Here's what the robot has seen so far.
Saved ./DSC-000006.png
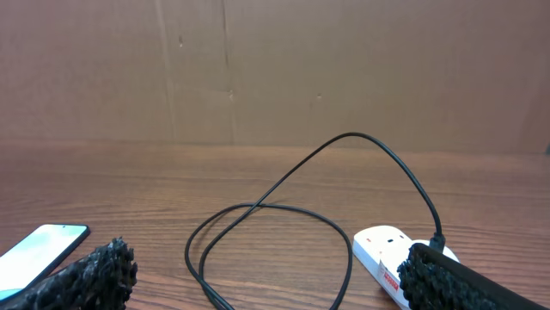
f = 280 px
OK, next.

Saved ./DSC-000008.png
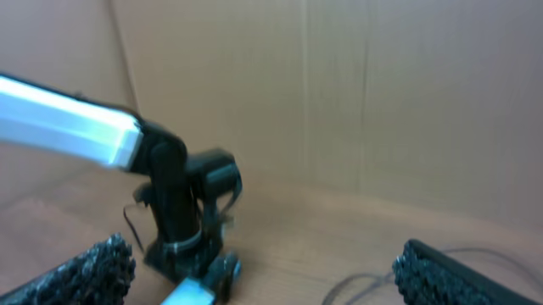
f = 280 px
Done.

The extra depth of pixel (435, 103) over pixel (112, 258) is 439 millimeters.
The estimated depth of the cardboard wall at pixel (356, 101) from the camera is 598 millimeters.
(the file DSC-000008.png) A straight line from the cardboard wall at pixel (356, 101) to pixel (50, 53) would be 874 millimeters long.
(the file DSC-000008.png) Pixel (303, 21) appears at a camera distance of 593 millimeters.
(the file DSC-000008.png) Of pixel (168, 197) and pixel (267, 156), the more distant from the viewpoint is pixel (267, 156).
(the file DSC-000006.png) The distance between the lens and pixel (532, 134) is 563 millimeters.
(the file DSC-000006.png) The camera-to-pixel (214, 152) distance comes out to 616 millimeters.
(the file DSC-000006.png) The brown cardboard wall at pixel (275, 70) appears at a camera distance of 580 millimeters.
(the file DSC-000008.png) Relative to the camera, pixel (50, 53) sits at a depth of 799 millimeters.
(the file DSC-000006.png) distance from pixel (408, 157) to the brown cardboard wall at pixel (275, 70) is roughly 330 millimeters
